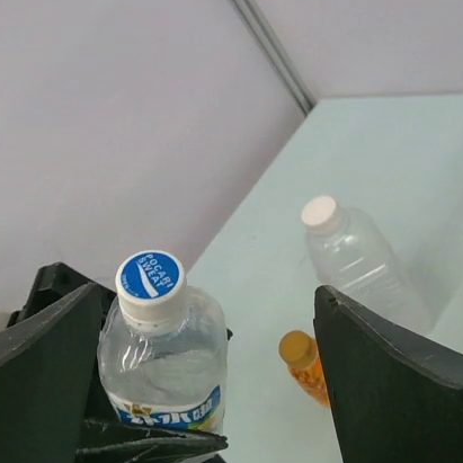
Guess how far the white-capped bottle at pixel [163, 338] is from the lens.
20.7 cm

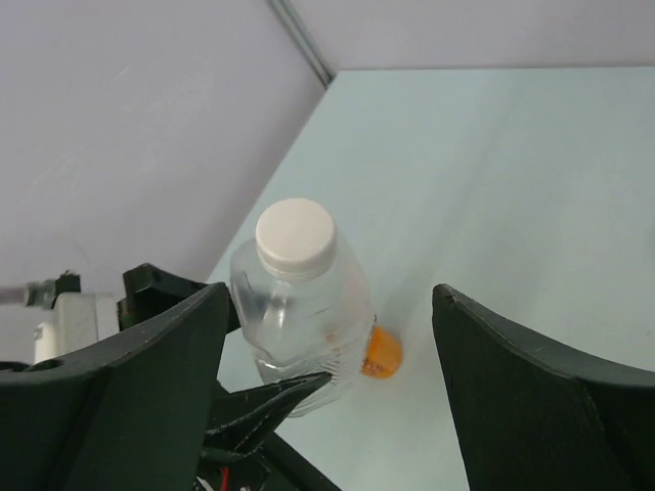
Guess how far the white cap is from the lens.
19.5 cm

